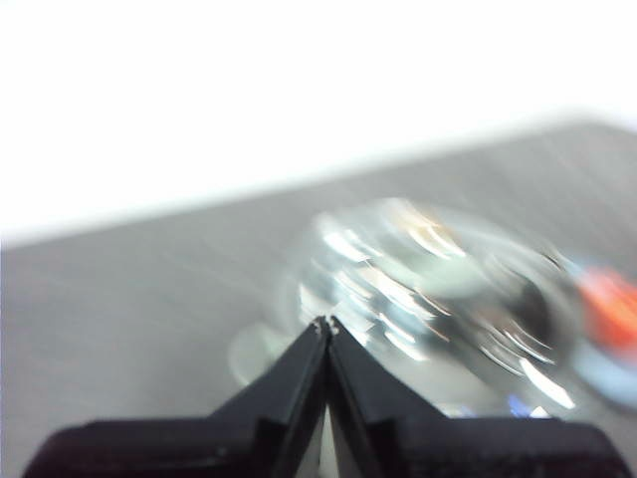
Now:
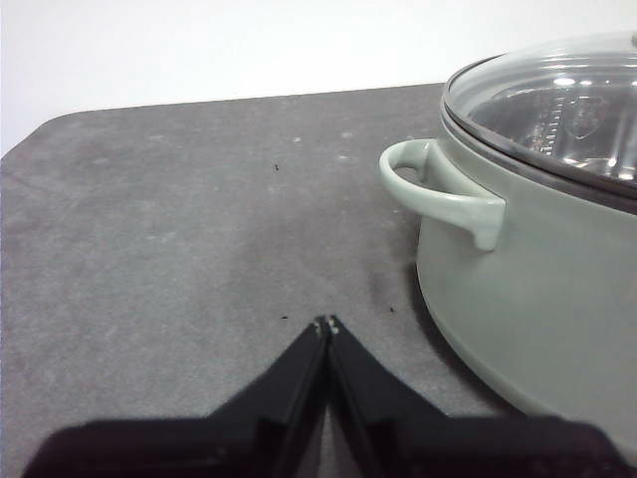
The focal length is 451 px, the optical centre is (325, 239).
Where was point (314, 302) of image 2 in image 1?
hidden
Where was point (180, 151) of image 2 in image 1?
[82, 294]
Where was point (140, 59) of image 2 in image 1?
[28, 200]
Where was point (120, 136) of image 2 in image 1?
[20, 283]
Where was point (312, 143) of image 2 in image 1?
[203, 268]
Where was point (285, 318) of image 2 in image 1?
hidden
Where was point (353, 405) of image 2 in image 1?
on the gripper
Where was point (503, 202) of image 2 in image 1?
hidden
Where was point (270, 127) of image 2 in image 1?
[163, 253]
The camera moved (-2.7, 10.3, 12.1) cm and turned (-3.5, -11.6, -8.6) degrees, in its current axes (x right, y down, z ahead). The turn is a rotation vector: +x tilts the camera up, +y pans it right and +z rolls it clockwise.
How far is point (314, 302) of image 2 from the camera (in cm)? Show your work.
In image 1: hidden, so can't triangulate
Estimated depth: about 32.0 cm
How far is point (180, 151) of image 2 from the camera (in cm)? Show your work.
In image 1: (82, 294)
Lens distortion: small
Corrected for the turn = (82, 294) rotated by (3.5, 11.6, 8.6) degrees = (187, 236)
Shift in y = 236 - 151 = 85 px
Pixels from centre = 236 - 239 = -3 px
Depth = (focal length * move down - pixels from centre * move ahead) / shift = (451 * 10.3 - (-3) * 12.1) / 85 = (4645.3 - (-36.3)) / 85 = 4681.6 / 85 = 55.1 cm
